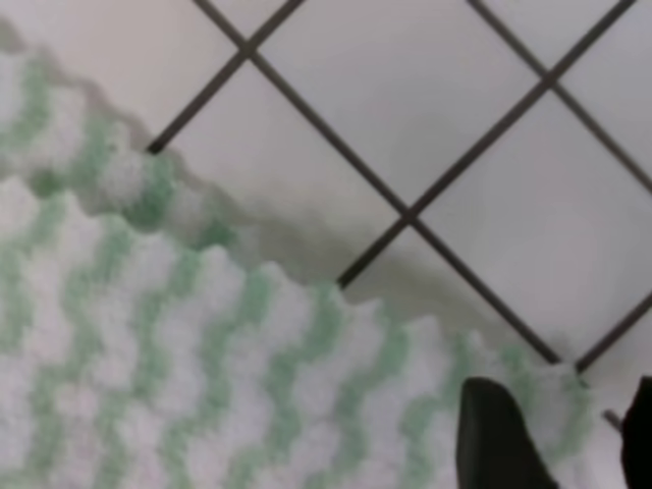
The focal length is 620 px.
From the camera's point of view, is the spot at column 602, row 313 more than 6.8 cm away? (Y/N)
Y.
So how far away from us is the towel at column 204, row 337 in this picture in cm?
13.3
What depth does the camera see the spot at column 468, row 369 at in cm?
13.4
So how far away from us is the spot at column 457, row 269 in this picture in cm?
13.8
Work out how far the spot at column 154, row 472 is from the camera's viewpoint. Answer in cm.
13.7
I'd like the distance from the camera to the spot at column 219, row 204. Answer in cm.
13.5
